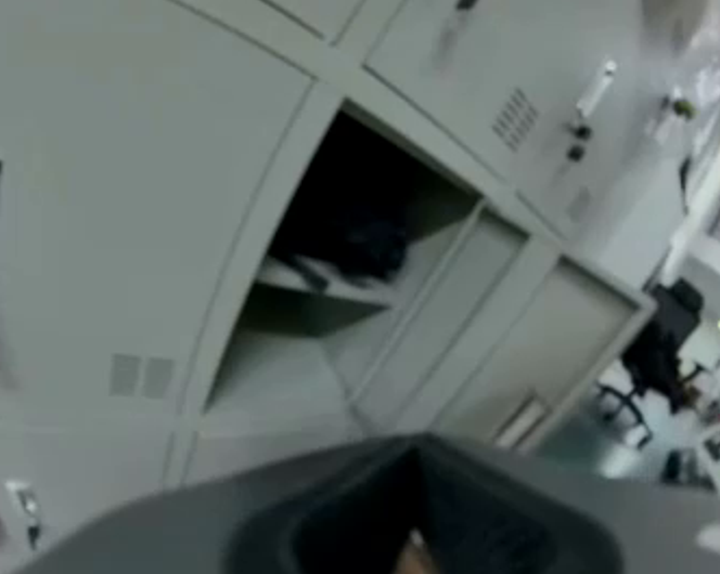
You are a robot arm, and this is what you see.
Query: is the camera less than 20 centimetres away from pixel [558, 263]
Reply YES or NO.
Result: NO
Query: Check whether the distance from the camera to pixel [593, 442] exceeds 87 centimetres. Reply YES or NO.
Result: YES
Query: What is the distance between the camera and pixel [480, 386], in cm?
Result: approx. 38.3 centimetres
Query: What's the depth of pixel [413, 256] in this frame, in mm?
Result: approx. 531 millimetres
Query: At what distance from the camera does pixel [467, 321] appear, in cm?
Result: approx. 41.9 centimetres
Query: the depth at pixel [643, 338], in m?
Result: approx. 1.928 metres
